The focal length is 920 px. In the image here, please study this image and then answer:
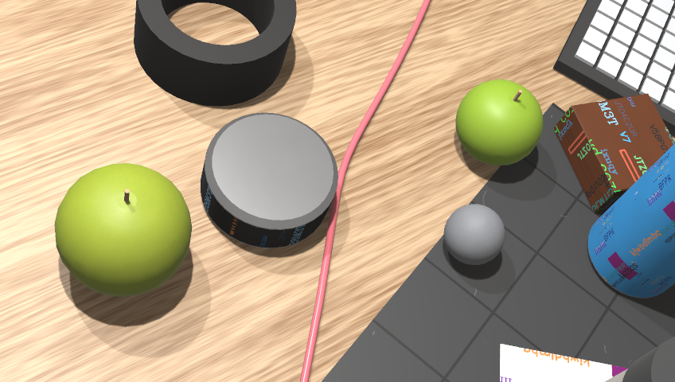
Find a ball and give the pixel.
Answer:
(474, 234)

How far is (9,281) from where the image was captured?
1.764 ft

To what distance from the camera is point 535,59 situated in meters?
0.722

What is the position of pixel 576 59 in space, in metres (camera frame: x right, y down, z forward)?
(0.185, -0.102, 0.712)

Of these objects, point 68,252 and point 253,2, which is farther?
point 253,2

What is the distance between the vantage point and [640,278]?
606mm

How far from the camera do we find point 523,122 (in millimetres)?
618

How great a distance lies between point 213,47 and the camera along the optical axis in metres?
0.595

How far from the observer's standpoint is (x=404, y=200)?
2.064 feet

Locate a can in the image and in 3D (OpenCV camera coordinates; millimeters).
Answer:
(268,180), at (-43, -7, 571)

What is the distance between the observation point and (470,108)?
2.056 feet

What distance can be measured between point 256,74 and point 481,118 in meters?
0.154

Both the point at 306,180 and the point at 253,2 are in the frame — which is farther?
the point at 253,2

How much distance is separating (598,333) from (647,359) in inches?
14.25

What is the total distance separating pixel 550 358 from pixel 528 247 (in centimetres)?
8.0

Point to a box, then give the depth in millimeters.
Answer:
(612, 145), 653 millimeters

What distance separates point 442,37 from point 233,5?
0.162m

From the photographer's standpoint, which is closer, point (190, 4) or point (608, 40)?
point (190, 4)

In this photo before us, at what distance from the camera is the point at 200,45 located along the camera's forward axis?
59.3cm

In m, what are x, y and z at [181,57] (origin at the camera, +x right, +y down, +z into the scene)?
(-0.100, -0.085, 0.590)
